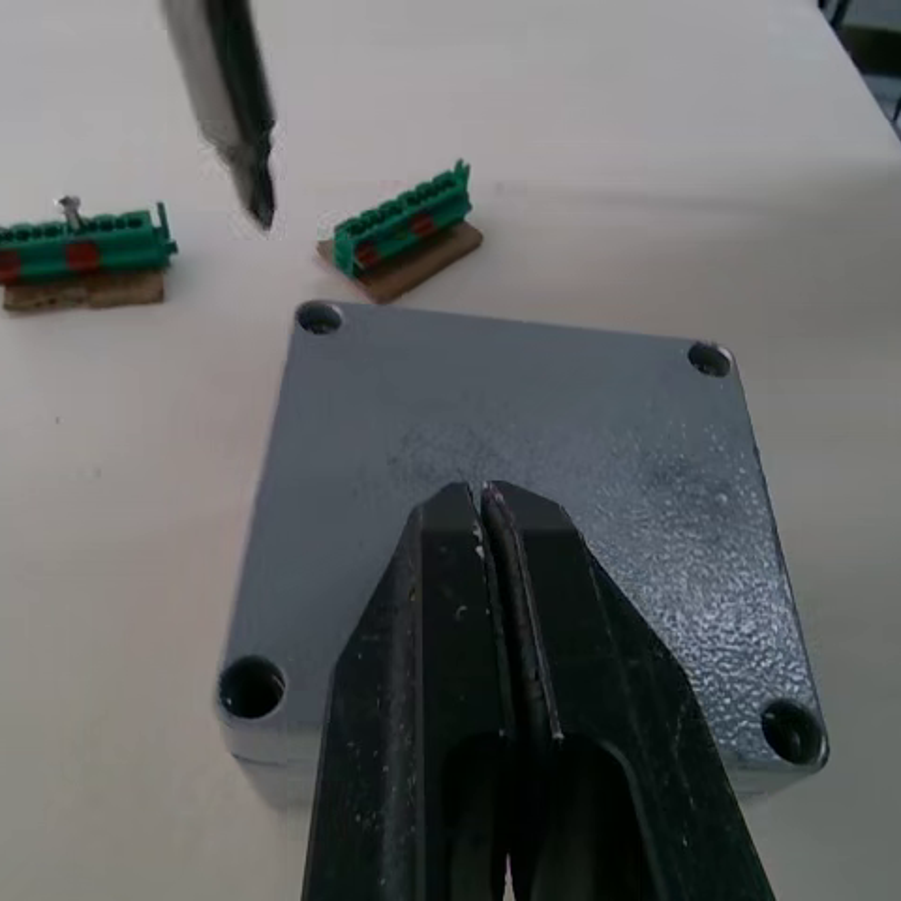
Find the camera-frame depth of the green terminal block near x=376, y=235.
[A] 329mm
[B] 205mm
B
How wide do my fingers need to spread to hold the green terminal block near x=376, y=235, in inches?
0.5in
